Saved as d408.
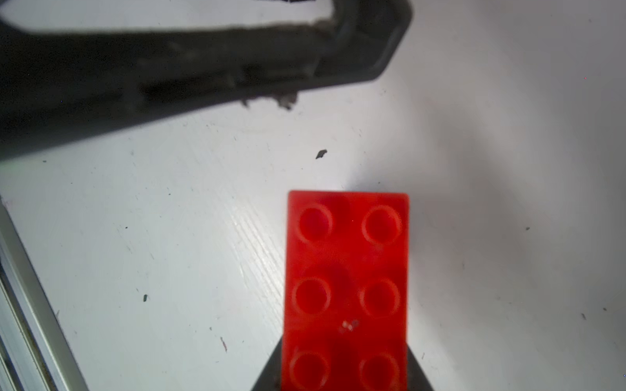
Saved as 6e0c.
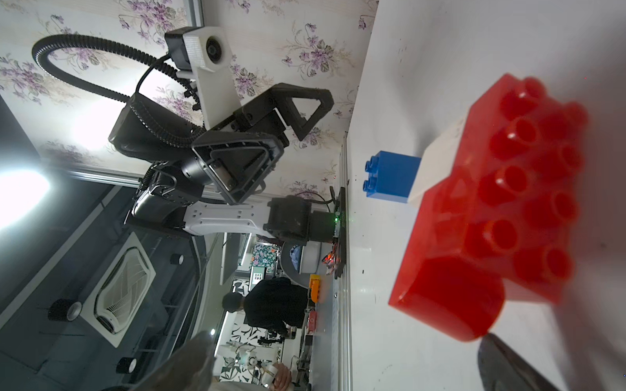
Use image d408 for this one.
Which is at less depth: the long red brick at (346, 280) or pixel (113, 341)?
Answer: The long red brick at (346, 280).
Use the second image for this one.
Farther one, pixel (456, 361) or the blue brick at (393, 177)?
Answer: The blue brick at (393, 177).
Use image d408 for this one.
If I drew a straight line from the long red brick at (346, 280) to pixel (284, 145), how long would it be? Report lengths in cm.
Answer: 12.4 cm.
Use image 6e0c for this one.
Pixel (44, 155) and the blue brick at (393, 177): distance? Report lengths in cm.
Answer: 134.0 cm.
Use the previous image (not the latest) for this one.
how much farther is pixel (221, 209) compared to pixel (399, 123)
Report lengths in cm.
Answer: 2.9 cm.
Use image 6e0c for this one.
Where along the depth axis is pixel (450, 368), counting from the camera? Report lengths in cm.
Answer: 13.4 cm.
